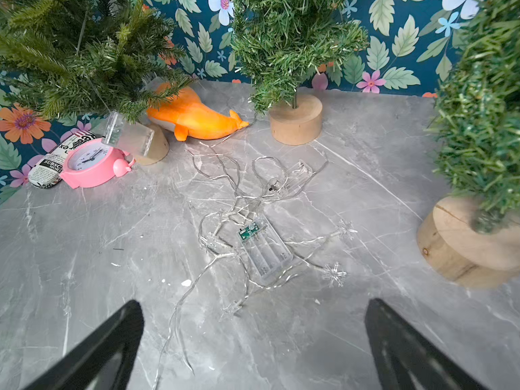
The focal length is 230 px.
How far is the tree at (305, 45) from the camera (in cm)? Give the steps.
True size ≈ 17.9 cm
Opposite edges: (233, 49), (367, 43)
Apparent size = √((367 − 233)² + (49 − 43)²) = 134 px
Distance from the camera = focal length × true size / apparent size = 230 × 17.9 / 134 = 30.7 cm
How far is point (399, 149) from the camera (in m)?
0.41
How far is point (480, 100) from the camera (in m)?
0.14
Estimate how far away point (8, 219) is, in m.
0.45
